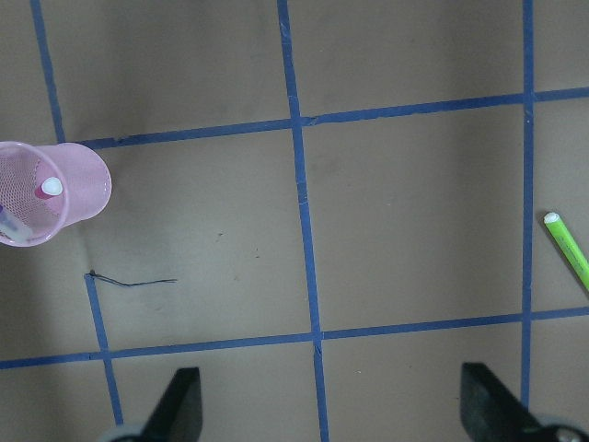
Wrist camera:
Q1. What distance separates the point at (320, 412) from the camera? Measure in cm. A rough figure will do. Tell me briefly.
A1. The camera sees the point at (320, 412) at a depth of 51 cm.

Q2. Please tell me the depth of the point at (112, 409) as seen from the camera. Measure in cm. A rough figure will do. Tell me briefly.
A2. Measured from the camera, the point at (112, 409) is 51 cm away.

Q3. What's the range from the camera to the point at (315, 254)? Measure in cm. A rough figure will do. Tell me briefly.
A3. Along the camera's viewing axis, the point at (315, 254) is 47 cm out.

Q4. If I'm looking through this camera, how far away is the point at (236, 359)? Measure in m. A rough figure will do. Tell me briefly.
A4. In this image, the depth of the point at (236, 359) is roughly 0.50 m.

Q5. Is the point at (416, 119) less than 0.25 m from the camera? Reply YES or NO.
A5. NO

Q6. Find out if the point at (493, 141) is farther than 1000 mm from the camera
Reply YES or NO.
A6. NO

